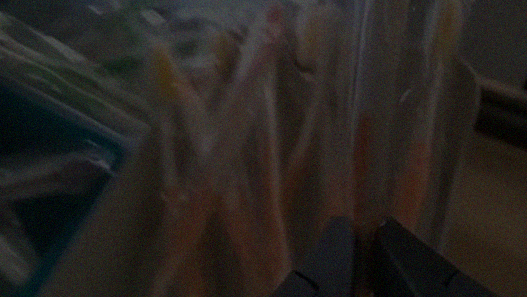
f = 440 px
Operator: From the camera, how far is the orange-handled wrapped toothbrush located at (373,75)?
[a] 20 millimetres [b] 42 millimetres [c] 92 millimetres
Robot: c
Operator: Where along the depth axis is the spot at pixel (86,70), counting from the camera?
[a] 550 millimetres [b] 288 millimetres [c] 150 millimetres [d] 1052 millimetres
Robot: b
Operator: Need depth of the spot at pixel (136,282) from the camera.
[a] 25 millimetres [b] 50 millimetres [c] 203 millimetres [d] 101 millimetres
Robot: c
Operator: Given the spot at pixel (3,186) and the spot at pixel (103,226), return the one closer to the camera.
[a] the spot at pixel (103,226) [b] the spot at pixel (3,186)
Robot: a
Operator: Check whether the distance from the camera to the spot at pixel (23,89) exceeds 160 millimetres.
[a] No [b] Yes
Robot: b
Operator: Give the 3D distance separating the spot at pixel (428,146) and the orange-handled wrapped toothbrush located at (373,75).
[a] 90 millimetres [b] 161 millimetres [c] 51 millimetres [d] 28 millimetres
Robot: a
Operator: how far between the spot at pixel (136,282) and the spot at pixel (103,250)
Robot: 23 millimetres
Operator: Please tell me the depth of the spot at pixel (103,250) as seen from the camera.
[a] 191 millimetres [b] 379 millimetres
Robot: a
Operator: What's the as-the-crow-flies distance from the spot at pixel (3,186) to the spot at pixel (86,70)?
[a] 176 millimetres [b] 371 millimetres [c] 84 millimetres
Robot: c
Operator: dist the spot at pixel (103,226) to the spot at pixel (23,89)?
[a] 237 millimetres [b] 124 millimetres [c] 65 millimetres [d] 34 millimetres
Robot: b
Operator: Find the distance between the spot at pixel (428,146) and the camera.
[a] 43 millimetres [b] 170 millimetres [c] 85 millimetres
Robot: b
